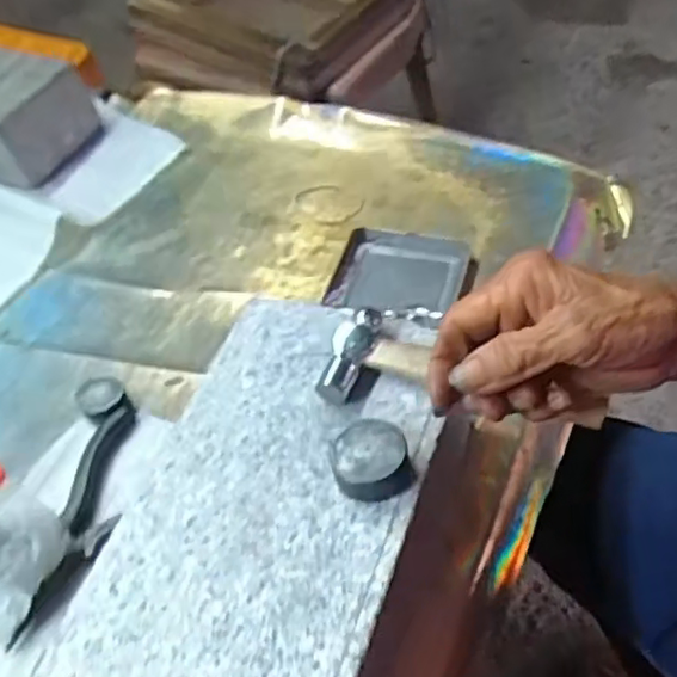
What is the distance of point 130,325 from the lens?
1.987 feet

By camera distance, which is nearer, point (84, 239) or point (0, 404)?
point (0, 404)

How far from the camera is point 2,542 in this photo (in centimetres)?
42.9

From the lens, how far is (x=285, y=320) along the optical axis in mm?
466

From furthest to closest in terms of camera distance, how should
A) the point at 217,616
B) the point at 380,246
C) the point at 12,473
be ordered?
the point at 380,246
the point at 12,473
the point at 217,616

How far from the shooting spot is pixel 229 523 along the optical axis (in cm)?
37.5

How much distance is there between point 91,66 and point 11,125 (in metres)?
0.986

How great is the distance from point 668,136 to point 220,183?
1.170 meters

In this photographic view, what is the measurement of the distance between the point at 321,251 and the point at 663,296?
358mm

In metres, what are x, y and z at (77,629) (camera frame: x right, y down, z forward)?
(-0.118, 0.134, 0.349)

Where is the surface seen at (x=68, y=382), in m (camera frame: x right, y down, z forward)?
(-0.189, 0.035, 0.573)

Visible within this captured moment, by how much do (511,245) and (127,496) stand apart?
0.339 meters

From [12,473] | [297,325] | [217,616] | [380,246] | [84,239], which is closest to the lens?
[217,616]

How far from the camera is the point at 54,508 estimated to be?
481 millimetres

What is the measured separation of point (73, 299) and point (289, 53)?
2.006 ft

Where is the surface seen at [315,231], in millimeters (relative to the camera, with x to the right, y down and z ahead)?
(-15, -85, 643)

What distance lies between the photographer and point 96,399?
0.532 m

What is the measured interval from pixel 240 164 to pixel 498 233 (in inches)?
9.99

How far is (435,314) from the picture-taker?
21.83 inches

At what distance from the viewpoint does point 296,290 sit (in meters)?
0.609

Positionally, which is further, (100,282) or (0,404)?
(100,282)

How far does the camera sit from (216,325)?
57.8 centimetres

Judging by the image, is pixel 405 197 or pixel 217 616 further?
pixel 405 197
